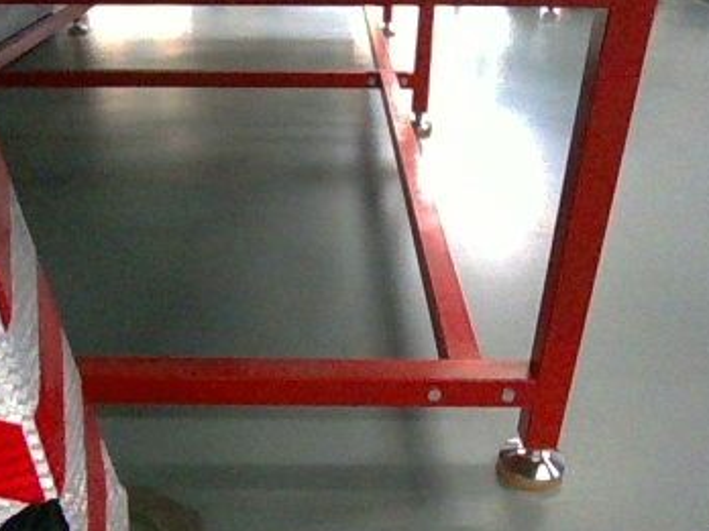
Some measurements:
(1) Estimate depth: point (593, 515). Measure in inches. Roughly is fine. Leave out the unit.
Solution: 34
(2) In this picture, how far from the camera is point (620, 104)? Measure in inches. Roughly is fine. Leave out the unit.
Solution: 28
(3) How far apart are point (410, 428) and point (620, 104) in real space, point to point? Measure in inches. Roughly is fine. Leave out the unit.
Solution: 19
